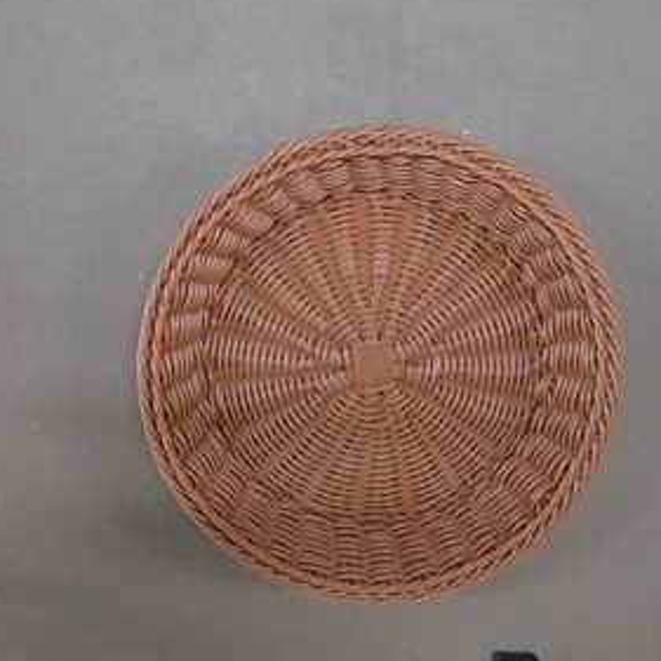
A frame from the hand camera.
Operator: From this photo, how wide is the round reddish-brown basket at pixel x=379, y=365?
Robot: Somewhere near 0.288 m.
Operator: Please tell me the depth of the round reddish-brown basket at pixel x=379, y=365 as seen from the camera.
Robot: Around 0.592 m.
